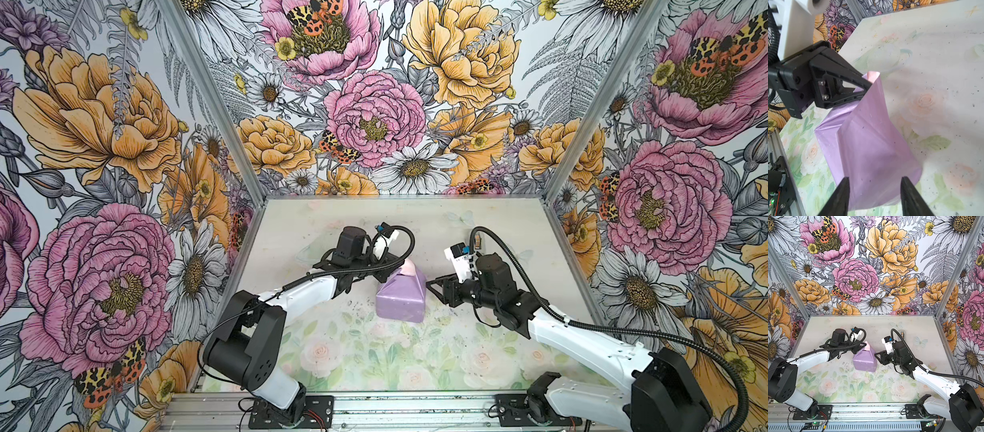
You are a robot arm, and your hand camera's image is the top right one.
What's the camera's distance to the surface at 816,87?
~15.3 centimeters
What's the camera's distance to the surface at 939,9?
~40.3 centimeters
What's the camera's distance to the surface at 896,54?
~40.5 centimeters
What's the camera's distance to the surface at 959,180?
~18.9 centimeters
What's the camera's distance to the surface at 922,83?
~30.6 centimeters
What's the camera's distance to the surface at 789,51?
~13.6 centimeters
